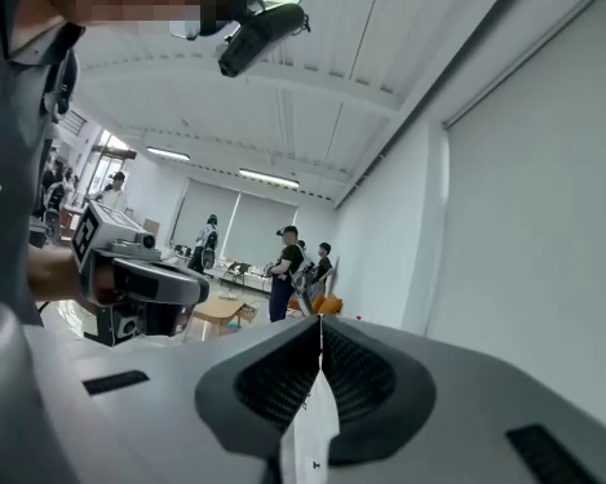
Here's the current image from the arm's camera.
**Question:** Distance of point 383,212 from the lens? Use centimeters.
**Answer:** Around 178.8cm.

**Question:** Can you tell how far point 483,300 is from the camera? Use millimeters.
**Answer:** It's 684mm away.

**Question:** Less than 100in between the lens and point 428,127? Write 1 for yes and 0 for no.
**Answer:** 1

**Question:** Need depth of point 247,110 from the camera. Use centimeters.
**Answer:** Looks like 208.5cm.

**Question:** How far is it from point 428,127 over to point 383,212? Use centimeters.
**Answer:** I'd say 88.4cm.

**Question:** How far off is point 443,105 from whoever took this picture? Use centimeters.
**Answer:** Point 443,105 sits about 99.2cm away.

